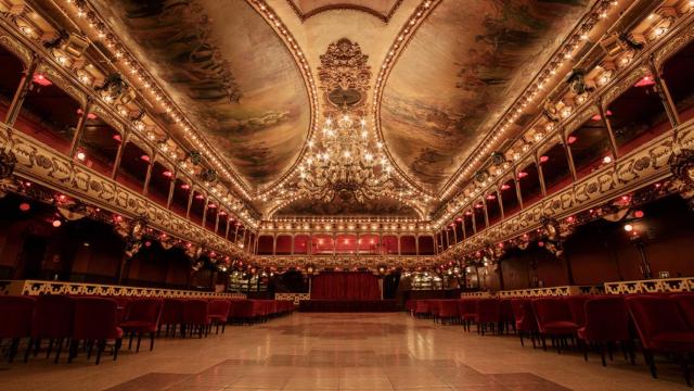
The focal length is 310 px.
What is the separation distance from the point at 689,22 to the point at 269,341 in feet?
34.0

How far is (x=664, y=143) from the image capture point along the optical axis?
6387 mm

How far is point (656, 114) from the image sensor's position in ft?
30.4

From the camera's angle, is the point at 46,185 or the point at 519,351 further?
the point at 46,185

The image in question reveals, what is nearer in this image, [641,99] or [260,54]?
[641,99]

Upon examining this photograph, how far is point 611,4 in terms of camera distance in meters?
7.25

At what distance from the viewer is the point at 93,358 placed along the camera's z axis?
4.47 meters

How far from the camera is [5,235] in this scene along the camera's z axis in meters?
9.42

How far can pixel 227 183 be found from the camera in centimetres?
1873

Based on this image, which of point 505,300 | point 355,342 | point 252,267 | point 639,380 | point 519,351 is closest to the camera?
point 639,380

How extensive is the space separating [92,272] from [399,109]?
1517 cm

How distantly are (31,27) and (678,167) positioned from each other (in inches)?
550

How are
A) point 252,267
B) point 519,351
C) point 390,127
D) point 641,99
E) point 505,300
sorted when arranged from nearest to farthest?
point 519,351 < point 505,300 < point 641,99 < point 390,127 < point 252,267

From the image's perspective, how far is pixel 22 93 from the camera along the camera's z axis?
677cm

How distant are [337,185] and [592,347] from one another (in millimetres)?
8353

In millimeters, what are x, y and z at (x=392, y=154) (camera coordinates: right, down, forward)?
(2795, -2526, 19406)

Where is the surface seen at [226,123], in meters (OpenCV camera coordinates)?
(-5.51, -3.29, 14.24)

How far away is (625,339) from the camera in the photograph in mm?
4113

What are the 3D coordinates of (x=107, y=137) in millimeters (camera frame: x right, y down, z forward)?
(-8742, -2121, 11422)

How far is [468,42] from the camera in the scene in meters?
10.7

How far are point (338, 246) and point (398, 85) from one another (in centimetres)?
1489

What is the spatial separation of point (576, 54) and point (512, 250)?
30.1 feet

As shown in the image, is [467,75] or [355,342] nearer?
[355,342]
